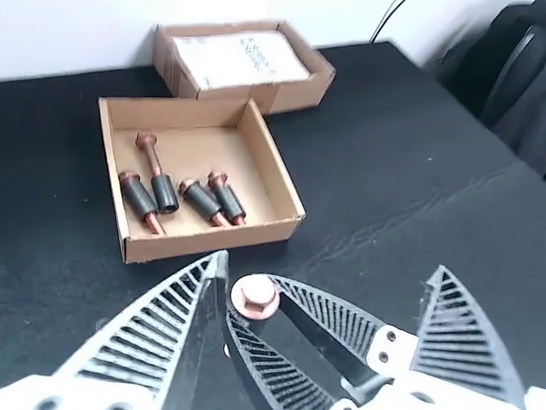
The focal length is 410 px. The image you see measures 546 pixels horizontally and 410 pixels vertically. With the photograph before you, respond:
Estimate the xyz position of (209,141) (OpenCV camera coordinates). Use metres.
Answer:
(-0.067, -0.067, 0.431)

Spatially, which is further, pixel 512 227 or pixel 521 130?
pixel 521 130

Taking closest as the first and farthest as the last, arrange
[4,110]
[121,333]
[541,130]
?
[121,333]
[4,110]
[541,130]

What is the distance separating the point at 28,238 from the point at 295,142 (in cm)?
28.9

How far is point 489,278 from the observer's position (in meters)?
0.455

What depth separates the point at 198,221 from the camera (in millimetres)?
366

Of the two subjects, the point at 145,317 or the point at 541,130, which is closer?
the point at 145,317

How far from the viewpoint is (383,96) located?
1.973 ft

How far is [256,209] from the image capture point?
39.6 centimetres

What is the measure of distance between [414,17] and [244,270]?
0.562 metres

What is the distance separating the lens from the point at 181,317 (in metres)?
0.100

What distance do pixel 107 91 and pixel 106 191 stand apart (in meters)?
0.133

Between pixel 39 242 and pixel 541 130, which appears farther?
pixel 541 130

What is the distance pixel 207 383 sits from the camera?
301 mm

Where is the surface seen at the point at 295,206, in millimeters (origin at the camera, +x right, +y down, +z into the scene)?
(20, 1, 370)

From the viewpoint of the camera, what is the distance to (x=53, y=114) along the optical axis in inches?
15.59

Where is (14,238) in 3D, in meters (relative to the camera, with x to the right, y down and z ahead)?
(-0.201, 0.026, 0.317)

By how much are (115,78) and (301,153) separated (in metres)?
0.223

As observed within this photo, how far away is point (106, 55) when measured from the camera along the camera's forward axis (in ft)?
1.471

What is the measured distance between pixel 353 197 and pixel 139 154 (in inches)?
9.11

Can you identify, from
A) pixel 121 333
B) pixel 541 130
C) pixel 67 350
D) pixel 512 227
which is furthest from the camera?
pixel 541 130

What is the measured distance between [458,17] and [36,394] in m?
0.871

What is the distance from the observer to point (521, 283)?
0.467 meters
